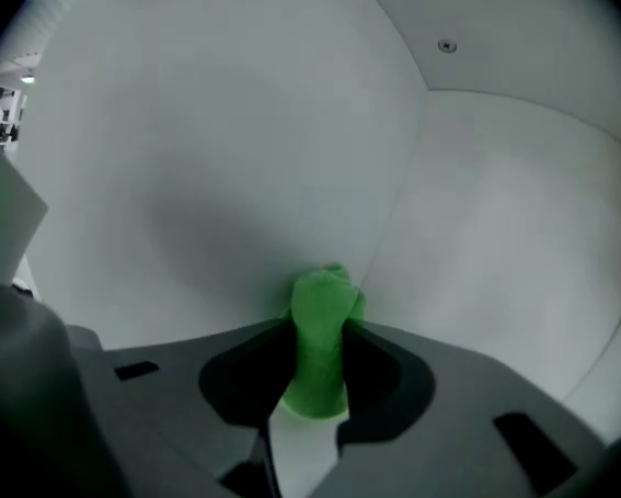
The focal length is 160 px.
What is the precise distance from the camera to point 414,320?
139 millimetres

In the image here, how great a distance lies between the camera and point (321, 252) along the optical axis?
11.3 cm

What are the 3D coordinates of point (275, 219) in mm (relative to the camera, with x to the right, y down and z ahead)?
(-17, -14, 79)

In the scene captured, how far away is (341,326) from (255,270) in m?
0.06

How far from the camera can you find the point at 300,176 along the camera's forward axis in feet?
0.25

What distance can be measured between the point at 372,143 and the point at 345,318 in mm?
118

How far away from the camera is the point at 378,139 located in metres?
0.10

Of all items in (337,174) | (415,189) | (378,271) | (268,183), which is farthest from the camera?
(378,271)

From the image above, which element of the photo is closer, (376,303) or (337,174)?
(337,174)

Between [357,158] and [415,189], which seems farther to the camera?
[415,189]

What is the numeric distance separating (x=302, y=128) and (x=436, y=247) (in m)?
0.14

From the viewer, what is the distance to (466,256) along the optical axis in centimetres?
10.7

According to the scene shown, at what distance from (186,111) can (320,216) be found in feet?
0.26

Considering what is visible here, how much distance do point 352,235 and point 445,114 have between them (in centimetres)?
15.9

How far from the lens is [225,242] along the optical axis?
0.07 meters

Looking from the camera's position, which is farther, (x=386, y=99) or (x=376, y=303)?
(x=376, y=303)

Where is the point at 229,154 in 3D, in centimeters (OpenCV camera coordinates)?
(-3.1, -3.5, 5.3)

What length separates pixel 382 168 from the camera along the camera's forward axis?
0.375 feet

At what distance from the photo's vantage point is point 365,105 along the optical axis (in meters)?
0.08

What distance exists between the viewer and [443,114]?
105mm

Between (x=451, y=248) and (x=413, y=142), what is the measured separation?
0.11 metres

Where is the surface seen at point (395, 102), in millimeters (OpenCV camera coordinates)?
(65, -112, 90)

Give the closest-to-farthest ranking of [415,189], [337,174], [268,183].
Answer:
[268,183] → [337,174] → [415,189]
